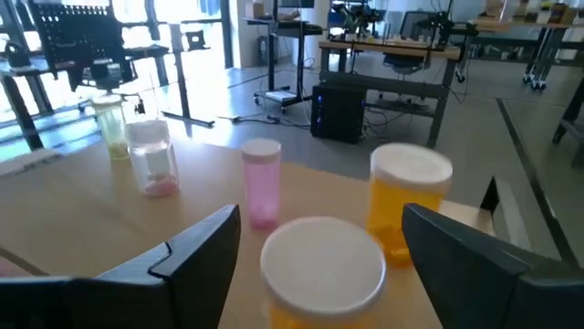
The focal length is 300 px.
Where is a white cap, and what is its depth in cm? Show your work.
Pixel: (321, 260)
Edge pixels: (260, 263), (385, 273)
Span in the image = sqrt((385 - 260)**2 + (273 - 263)**2) = 125 px
Physical span ~ 4.2 cm
Depth = focal length * physical span / span in the image = 300 * 4.2 / 125 = 10.1 cm
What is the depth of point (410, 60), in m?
2.801
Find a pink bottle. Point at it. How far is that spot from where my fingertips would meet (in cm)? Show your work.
Where the fingertips would meet: at (327, 215), depth ~ 10.9 cm
Pink bottle: at (260, 150), depth ~ 19.1 cm
Forward = object depth - fingertip depth = 19.1 - 10.9 = 8.2 cm
Right of the fingertips ~ -3.5 cm
Down from the fingertips ~ -2.8 cm
Total distance = sqrt(forward**2 + right**2 + down**2) = sqrt(8.2**2 + (-3.5)**2 + (-2.8)**2) = 9.3 cm
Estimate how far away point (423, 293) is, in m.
0.169
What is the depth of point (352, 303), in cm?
8.8
